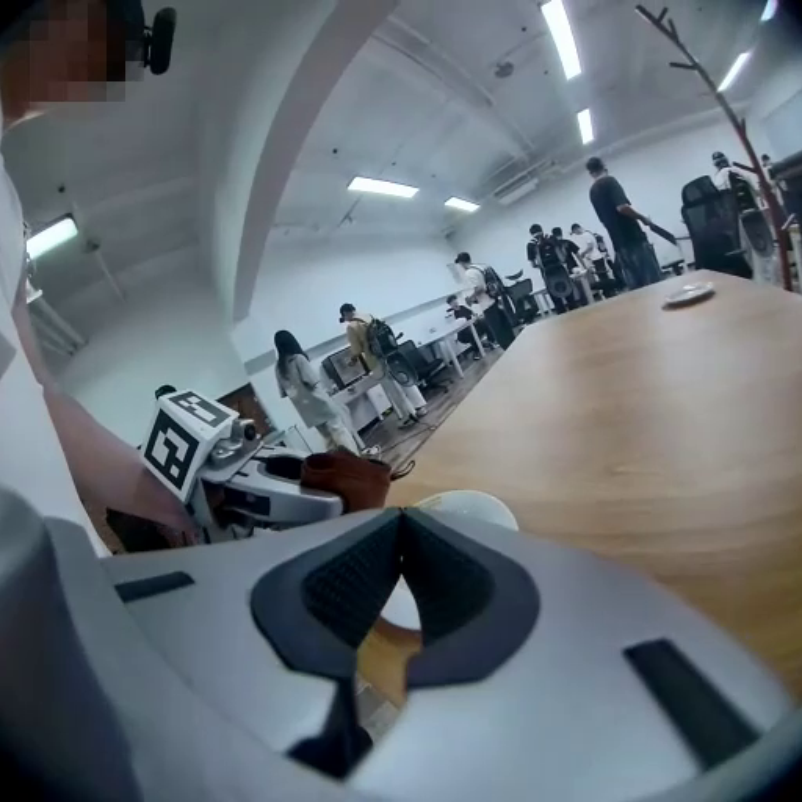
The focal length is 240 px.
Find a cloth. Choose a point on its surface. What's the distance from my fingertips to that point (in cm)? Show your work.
Where the fingertips would meet: at (385, 506), depth ≈ 10.7 cm
Cloth: at (346, 469), depth ≈ 20.2 cm
Ahead = object depth - fingertip depth = 20.2 - 10.7 = 9.5 cm
Right of the fingertips ≈ -4.1 cm
Down from the fingertips ≈ 1.2 cm
Distance = √(ahead² + right² + down²) = √(9.5² + (-4.1)² + 1.2²) = 10.4 cm
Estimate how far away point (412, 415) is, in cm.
282.8
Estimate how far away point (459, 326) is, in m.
3.95
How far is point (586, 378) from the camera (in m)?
0.35
